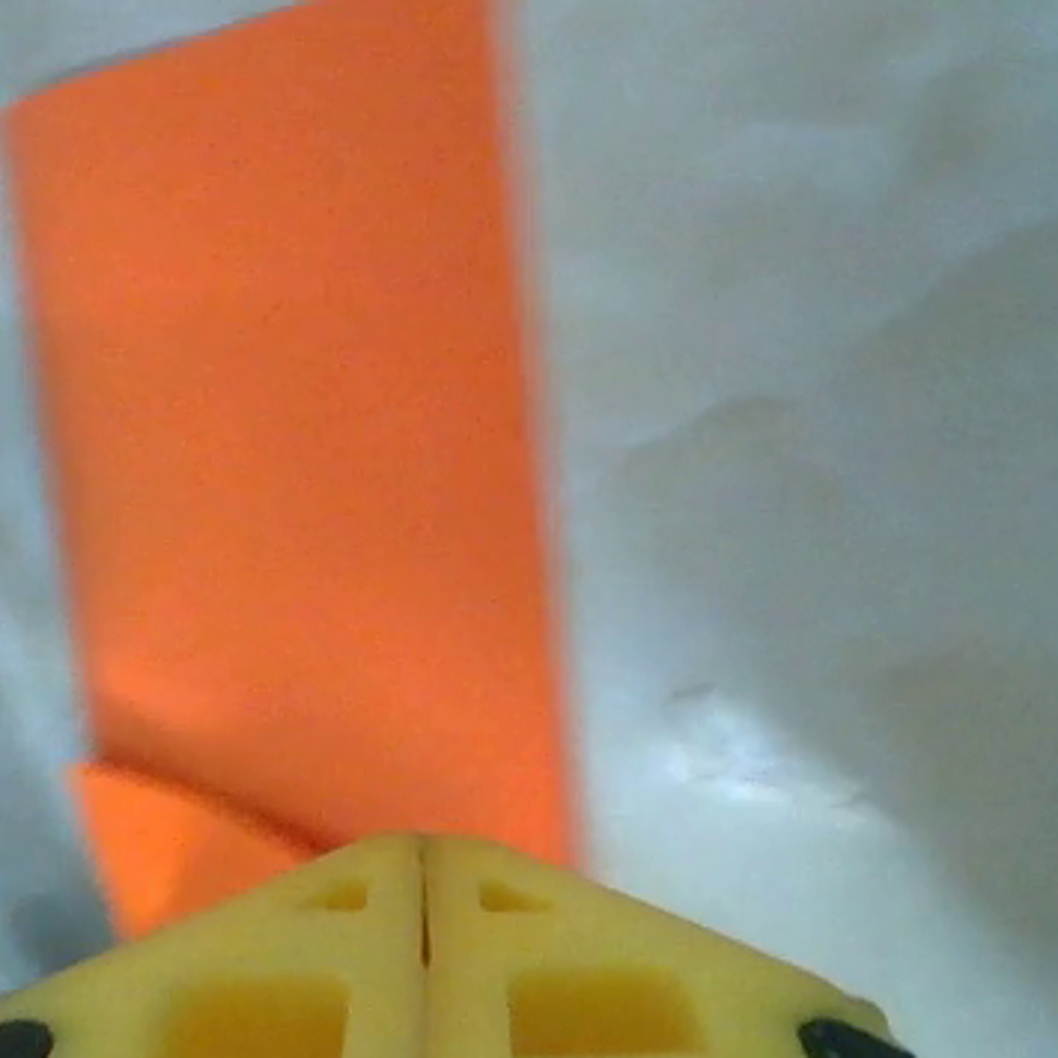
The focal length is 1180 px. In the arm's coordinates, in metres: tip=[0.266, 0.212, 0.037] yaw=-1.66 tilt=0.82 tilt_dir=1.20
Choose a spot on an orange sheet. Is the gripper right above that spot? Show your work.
Orange sheet: pixel (263, 210)
Going straight down, the gripper lands at: (633, 768)
Gap right in the picture ≈ -0.053 m
Gap up in the picture ≈ 0.052 m
Picture right, in the arm's axes = (cos(yaw), sin(yaw)) = (cos(-1.66), sin(-1.66)) = (-0.089, -0.996)
Picture up, in the arm's axes = (-sin(yaw), cos(yaw)) = (0.996, -0.089)
Move = gap right × picture right + gap up × picture up = -0.053 × (-0.089, -0.996) + 0.052 × (0.996, -0.089) = (0.057, 0.048) m
Target = tip + move = (0.266, 0.212) + (0.057, 0.048) = (0.323, 0.260) m
Length of the move = √(0.057² + 0.048²) = 0.075 m
Lined up (within 0.02 m)? 0.075 ≥ 0.02, so no
